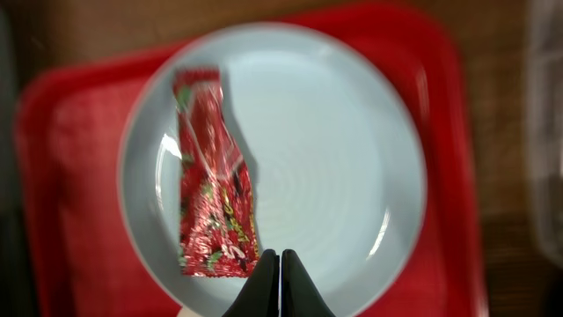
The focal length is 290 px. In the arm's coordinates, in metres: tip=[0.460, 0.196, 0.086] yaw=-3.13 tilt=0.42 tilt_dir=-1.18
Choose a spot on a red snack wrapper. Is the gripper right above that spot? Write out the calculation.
Red snack wrapper: at (217, 236)
Where the gripper would land: (302, 207)
Offset right in the image ≈ -0.054 m
Offset up in the image ≈ -0.020 m
Image right, in the arm's axes = (cos(yaw), sin(yaw)) = (cos(-3.13), sin(-3.13)) = (-1.000, -0.012)
Image up, in the arm's axes = (-sin(yaw), cos(yaw)) = (0.012, -1.000)
Move = offset right * image right + offset up * image up = -0.054 * (-1.000, -0.012) + (-0.020) * (0.012, -1.000) = (0.054, 0.021) m
Goal = tip + move = (0.460, 0.196) + (0.054, 0.021) = (0.514, 0.217) m
Length of the move = sqrt(0.054^2 + 0.021^2) = 0.058 m
Lined up (within 0.02 m)? 0.058 >= 0.02, so no
